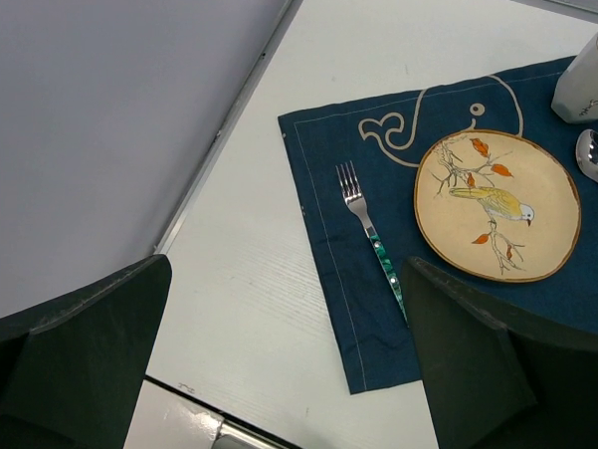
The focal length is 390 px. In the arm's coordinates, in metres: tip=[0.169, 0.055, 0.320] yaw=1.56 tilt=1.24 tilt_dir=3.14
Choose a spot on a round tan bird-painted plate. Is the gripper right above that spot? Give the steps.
Round tan bird-painted plate: at (497, 202)
Going straight down, the gripper lands at: (302, 329)
Gap right in the picture: about 0.240 m
Gap up in the picture: about 0.149 m
Picture right, in the arm's axes = (cos(yaw), sin(yaw)) = (cos(1.56), sin(1.56)) = (0.011, 1.000)
Picture up, in the arm's axes = (-sin(yaw), cos(yaw)) = (-1.000, 0.011)
Move = gap right * picture right + gap up * picture up = 0.240 * (0.011, 1.000) + 0.149 * (-1.000, 0.011) = (-0.146, 0.242) m
Goal = tip + move = (0.169, 0.055) + (-0.146, 0.242) = (0.023, 0.297) m
Distance to move = sqrt((-0.146)^2 + 0.242^2) = 0.283 m
Lined up (within 0.02 m)? 0.283 >= 0.02, so no
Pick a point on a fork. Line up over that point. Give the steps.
Fork: at (350, 189)
Going straight down, the gripper lands at: (302, 329)
Gap right in the picture: about 0.061 m
Gap up in the picture: about 0.172 m
Picture right, in the arm's axes = (cos(yaw), sin(yaw)) = (cos(1.56), sin(1.56)) = (0.011, 1.000)
Picture up, in the arm's axes = (-sin(yaw), cos(yaw)) = (-1.000, 0.011)
Move = gap right * picture right + gap up * picture up = 0.061 * (0.011, 1.000) + 0.172 * (-1.000, 0.011) = (-0.171, 0.063) m
Goal = tip + move = (0.169, 0.055) + (-0.171, 0.063) = (-0.002, 0.118) m
Distance to move = sqrt((-0.171)^2 + 0.063^2) = 0.182 m
Lined up before the move (within 0.02 m)? 0.182 >= 0.02, so no
